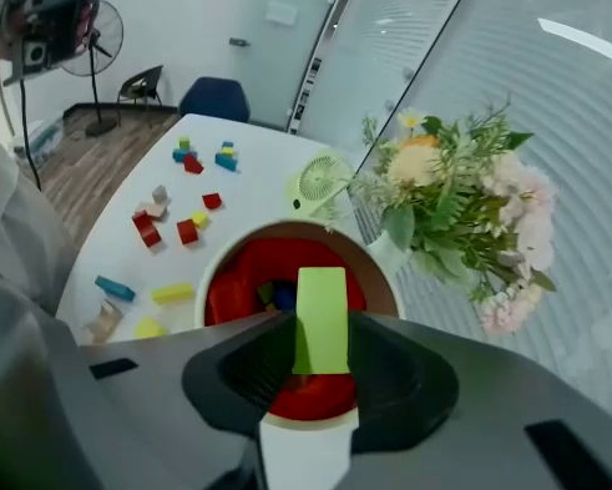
> The green block at (323, 319) is it farther from camera than the bowl at (378, 279)?
A: No
B: Yes
A
> Can you tell how far the spot at pixel (283, 165) is from the camera?
A: 53.9 cm
B: 26.9 cm
A
> Which is the far one, the spot at pixel (282, 121) or the spot at pixel (261, 52)?
A: the spot at pixel (282, 121)
B: the spot at pixel (261, 52)
A
> In this picture, how far from the camera is the spot at pixel (273, 135)?
A: 63.2 cm
B: 38.3 cm
C: 23.2 cm
D: 14.0 cm
A
> Please report the distance between the lens and the spot at pixel (202, 261).
A: 31.8 cm
B: 47.8 cm
A
> Camera-to-spot at pixel (363, 238) range?
A: 31.5 cm
B: 49.5 cm
B
> What's the depth to the spot at pixel (324, 338)?
A: 6.2 cm
B: 11.3 cm
B
